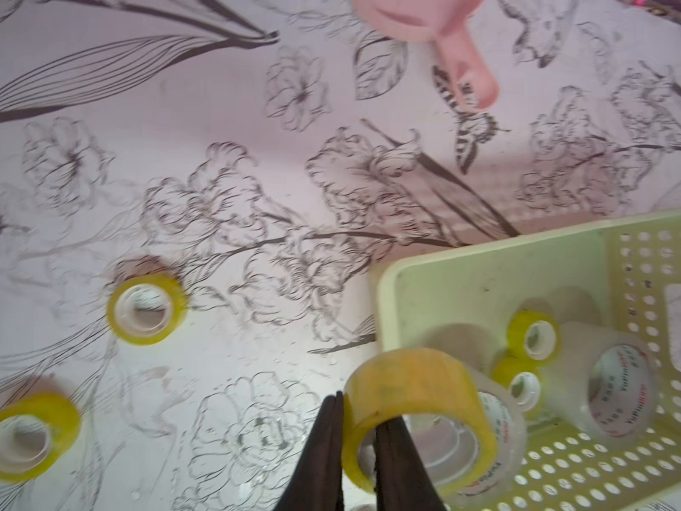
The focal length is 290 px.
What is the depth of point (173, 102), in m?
0.22
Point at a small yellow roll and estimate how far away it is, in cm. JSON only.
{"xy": [515, 375], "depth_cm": 27.1}
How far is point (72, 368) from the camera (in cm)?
20.8
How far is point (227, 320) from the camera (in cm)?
23.0
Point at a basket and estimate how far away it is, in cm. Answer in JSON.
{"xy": [600, 268], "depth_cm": 31.0}
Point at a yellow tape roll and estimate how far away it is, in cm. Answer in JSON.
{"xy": [149, 302], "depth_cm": 21.8}
